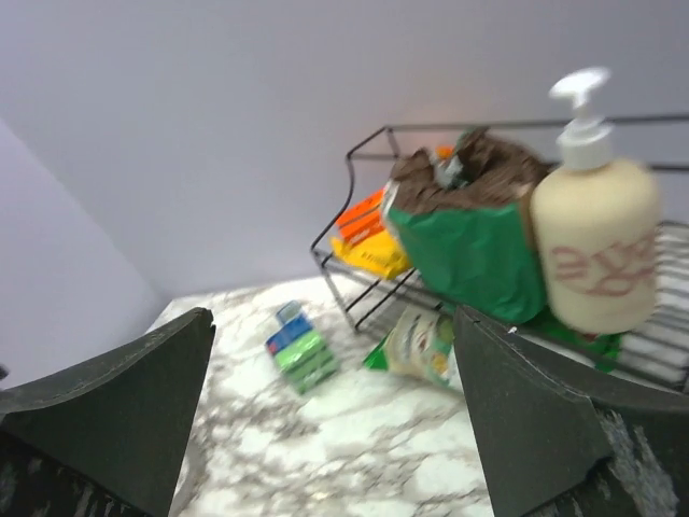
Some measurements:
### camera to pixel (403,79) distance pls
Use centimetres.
56.6

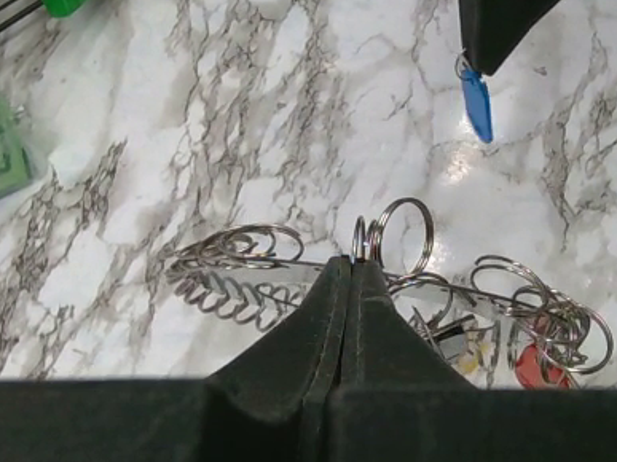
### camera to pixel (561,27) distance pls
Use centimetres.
41.1

